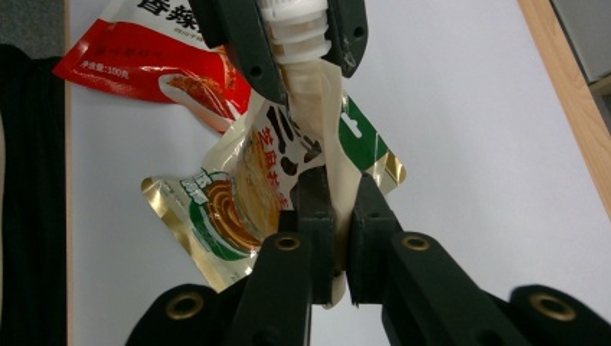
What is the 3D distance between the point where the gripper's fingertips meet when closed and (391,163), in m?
0.16

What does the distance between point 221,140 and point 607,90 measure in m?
1.62

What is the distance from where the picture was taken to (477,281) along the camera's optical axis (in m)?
0.28

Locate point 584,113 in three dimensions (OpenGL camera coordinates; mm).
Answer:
(353, 76, -391)

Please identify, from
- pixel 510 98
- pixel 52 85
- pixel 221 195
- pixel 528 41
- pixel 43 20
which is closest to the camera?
pixel 221 195

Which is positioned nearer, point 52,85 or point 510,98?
point 52,85

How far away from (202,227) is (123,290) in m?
0.07

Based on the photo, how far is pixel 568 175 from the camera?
0.33 meters

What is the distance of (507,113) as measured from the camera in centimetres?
34.0

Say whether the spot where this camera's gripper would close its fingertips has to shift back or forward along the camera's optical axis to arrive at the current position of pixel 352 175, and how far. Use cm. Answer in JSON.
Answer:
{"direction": "back", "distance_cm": 2.5}

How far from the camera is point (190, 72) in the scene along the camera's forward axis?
250 mm

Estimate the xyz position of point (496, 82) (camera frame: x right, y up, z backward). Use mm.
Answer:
(216, 102, -349)

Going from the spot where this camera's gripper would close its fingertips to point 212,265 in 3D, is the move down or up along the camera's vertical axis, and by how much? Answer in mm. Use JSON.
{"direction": "down", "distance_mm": 61}

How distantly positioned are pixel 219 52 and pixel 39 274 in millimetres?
237

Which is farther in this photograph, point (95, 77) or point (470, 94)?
point (470, 94)

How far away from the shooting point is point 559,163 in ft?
1.10

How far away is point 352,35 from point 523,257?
1.012ft

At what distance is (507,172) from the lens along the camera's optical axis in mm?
317

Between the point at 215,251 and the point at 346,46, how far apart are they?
0.19m

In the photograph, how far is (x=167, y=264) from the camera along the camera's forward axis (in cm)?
22.8

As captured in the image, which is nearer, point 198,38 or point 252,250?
point 252,250

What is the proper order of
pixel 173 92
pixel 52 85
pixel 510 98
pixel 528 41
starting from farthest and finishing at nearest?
pixel 528 41
pixel 510 98
pixel 52 85
pixel 173 92

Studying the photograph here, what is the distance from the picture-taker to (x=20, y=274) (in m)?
0.25

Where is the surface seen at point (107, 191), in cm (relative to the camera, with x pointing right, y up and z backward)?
(-14.8, -1.3, -23.4)

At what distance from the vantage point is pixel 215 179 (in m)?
0.23

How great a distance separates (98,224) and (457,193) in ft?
1.00

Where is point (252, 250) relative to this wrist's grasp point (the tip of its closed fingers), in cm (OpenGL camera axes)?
(-4.7, -4.9, -12.0)
